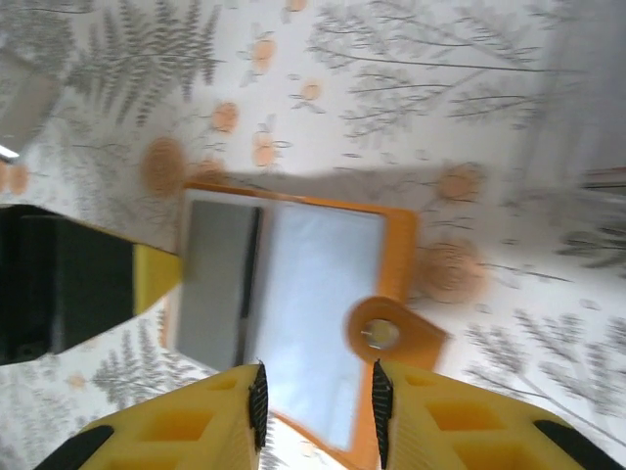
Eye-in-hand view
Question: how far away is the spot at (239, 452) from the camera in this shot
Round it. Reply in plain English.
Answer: I'd say 6 centimeters.

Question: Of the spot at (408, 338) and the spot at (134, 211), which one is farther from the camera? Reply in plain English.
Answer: I think the spot at (134, 211).

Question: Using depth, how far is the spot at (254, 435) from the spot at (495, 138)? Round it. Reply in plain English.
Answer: Around 15 centimeters.

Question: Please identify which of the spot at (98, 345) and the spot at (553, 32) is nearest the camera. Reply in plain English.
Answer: It's the spot at (553, 32).

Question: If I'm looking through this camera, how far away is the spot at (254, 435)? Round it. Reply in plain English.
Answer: Somewhere near 8 centimeters.

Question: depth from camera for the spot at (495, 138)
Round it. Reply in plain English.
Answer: About 16 centimeters from the camera.

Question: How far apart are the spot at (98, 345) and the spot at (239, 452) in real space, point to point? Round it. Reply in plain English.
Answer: The distance is about 26 centimeters.

